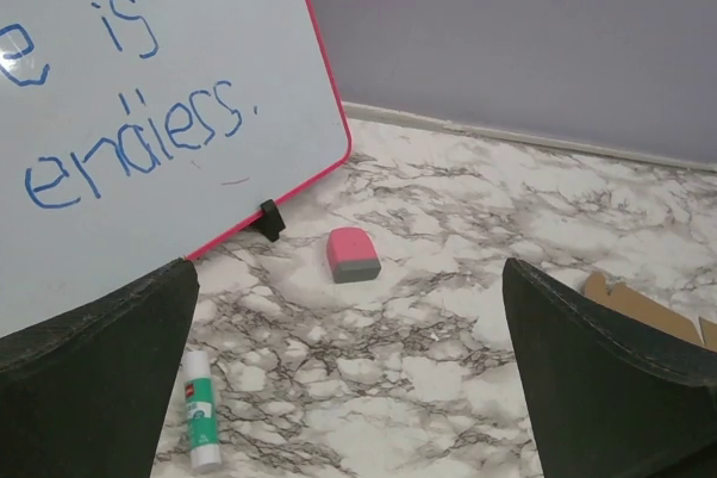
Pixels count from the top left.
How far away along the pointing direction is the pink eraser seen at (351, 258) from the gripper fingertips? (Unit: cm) The forward distance from the fingertips along the gripper's pointing direction to the pink eraser seen at (351, 258) is 19.3 cm.
